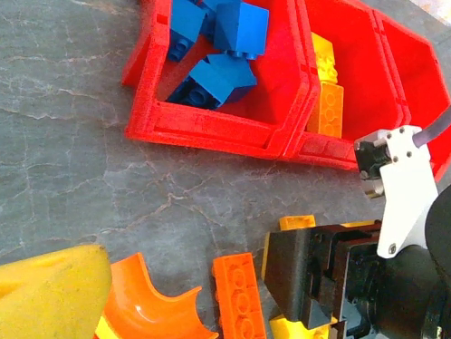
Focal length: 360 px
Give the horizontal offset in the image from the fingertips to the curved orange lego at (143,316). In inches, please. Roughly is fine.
left 3 in

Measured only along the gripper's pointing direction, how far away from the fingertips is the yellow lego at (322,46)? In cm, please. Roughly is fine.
roughly 32 cm

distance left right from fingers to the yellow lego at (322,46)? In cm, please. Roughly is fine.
right 4 cm

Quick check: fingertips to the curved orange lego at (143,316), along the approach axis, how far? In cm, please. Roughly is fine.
roughly 6 cm

